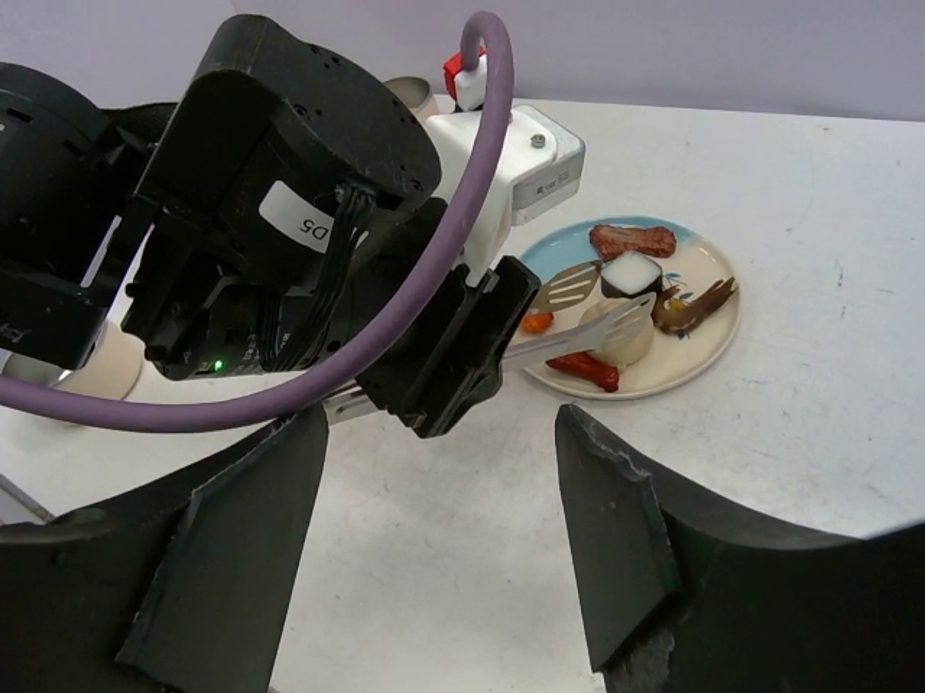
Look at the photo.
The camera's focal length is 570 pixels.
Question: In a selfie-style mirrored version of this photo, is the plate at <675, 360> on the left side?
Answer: Yes

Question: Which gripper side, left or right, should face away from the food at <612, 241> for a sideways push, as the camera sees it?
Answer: Left

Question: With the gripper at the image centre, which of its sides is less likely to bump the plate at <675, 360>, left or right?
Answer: Left

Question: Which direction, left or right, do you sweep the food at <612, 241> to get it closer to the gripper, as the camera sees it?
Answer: Left

